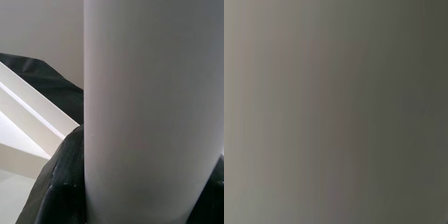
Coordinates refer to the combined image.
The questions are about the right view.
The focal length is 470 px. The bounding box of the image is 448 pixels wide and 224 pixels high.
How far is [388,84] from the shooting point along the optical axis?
0.057 meters

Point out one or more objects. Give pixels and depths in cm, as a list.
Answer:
- leg (333, 71): 5.5 cm

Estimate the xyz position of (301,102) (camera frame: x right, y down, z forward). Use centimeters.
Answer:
(-0.4, -0.1, 5.7)

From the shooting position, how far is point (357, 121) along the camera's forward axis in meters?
0.059

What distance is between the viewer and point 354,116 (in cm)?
5.8

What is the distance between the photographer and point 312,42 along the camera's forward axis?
5.4 centimetres

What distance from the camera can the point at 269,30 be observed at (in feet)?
0.177

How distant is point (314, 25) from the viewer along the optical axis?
5.3 cm

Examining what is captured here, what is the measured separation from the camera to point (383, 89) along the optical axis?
0.057m

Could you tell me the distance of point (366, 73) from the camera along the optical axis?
5.6 cm

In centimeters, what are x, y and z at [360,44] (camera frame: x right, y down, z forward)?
(0.3, -0.8, 5.4)
